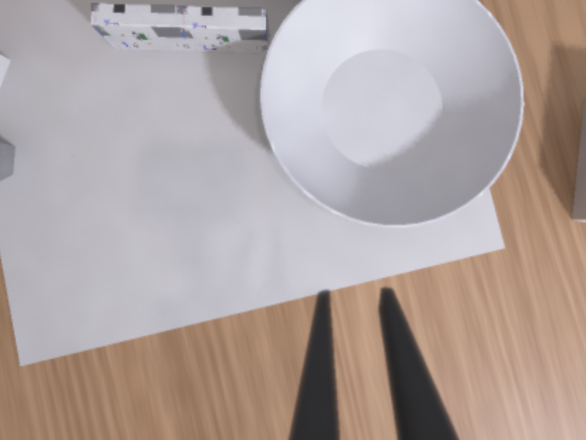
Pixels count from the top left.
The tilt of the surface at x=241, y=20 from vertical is 88 deg.
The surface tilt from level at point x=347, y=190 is 45 deg.
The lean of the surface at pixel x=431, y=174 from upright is 47 deg.
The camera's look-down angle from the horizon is 90 deg.
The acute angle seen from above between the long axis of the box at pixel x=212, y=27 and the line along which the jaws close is 3 deg.
